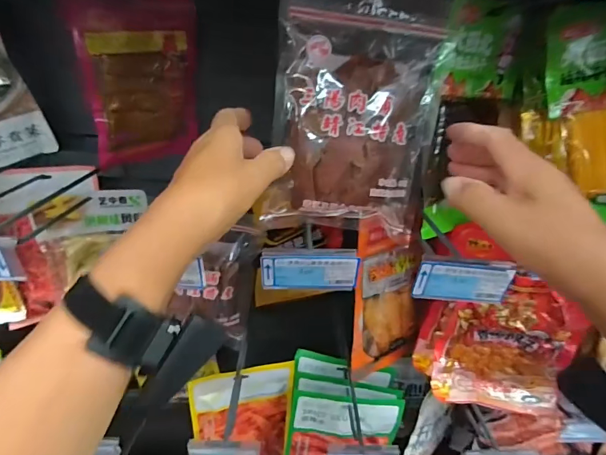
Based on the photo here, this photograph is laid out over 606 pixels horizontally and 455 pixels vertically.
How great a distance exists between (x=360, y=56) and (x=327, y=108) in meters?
0.07

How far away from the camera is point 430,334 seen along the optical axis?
0.60m

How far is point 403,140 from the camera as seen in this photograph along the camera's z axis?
1.352ft

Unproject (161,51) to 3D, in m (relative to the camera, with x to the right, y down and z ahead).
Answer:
(-0.197, -0.246, 0.551)

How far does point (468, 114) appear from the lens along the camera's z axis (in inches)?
21.67

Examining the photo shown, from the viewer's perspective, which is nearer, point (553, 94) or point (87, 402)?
point (87, 402)

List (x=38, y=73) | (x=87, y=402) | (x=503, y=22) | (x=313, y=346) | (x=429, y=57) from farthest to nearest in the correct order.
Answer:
(x=313, y=346)
(x=38, y=73)
(x=503, y=22)
(x=429, y=57)
(x=87, y=402)

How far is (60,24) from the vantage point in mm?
487

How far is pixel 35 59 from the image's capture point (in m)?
0.54

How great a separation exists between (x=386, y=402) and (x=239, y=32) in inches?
22.34

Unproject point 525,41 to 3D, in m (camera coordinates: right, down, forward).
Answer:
(0.286, -0.240, 0.522)

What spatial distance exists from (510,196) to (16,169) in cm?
68.1

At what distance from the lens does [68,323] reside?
0.733 feet

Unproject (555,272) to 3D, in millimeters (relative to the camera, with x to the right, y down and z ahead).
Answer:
(161, 29, 261)

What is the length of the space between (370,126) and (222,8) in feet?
1.00

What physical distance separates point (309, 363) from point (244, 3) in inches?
21.07

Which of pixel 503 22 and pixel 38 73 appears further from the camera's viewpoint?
pixel 38 73

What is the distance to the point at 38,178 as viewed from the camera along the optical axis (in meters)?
0.62

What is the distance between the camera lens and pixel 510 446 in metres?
0.65

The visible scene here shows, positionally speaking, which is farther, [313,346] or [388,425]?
[313,346]

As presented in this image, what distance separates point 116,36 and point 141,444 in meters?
0.98

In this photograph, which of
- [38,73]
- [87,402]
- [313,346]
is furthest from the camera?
[313,346]

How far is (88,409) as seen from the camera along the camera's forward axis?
0.737 feet
